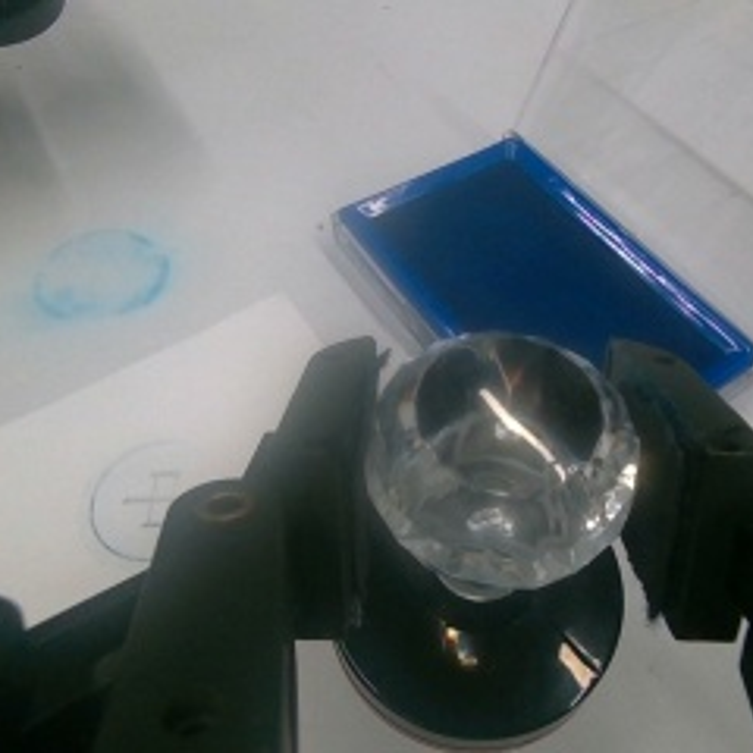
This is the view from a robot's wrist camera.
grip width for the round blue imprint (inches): 1.9
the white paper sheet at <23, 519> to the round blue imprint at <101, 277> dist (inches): 3.7
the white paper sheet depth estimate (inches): 7.9
